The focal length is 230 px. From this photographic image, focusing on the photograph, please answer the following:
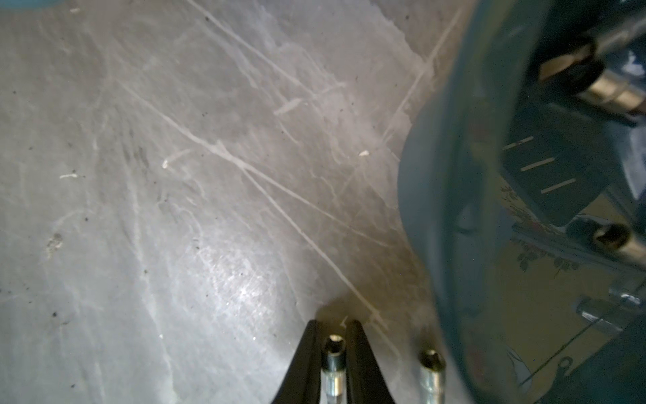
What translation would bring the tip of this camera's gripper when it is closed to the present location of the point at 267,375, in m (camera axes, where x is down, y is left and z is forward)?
(0.019, 0.028, 0.002)

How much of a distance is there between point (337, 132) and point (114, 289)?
11.0 cm

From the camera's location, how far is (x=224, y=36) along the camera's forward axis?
0.081 metres

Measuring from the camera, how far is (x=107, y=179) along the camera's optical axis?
8.8 cm

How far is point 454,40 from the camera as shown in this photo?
0.082m

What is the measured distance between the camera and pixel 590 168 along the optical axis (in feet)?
0.288

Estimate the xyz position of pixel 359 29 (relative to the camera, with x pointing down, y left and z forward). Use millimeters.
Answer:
(-58, -11, 81)

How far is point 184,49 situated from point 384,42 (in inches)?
2.84

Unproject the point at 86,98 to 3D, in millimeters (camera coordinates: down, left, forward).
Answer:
(-36, 91, 85)

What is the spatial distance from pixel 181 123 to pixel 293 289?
0.074m

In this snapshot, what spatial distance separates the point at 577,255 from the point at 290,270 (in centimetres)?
11.5

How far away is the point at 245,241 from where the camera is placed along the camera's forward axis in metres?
0.091

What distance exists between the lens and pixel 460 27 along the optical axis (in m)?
0.081

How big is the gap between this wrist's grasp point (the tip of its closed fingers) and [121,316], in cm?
8.9

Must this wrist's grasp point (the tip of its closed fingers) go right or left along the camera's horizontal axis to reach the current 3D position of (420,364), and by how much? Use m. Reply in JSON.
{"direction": "right", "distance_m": 0.036}

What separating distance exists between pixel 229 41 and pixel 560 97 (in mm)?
123

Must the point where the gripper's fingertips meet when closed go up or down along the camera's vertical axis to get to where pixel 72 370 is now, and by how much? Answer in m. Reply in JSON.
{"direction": "down", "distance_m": 0.017}

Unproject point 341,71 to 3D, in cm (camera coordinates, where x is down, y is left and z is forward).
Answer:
(-4.5, -0.4, 8.3)

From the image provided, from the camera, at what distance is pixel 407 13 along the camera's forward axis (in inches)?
3.17

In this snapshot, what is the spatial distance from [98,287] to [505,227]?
0.167 m

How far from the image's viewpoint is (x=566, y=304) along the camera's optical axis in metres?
0.094

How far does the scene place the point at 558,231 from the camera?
0.090m
